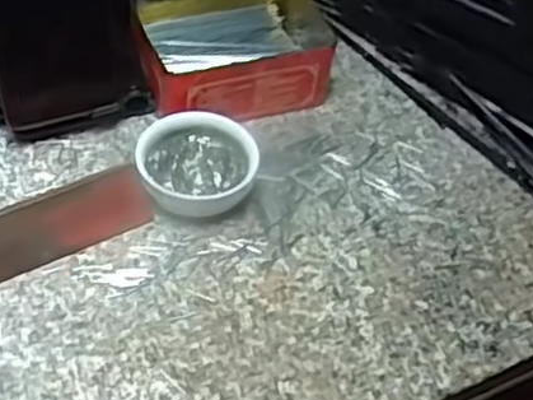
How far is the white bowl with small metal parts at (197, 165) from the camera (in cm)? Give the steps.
Endpoints: (134, 164), (260, 164)
Real size: about 7.5 cm
Size in the image = 260 - 134 = 126 px
Focal length: about 760 px
Distance = focal length * real size / size in the image = 760 * 7.5 / 126 = 45.2 cm
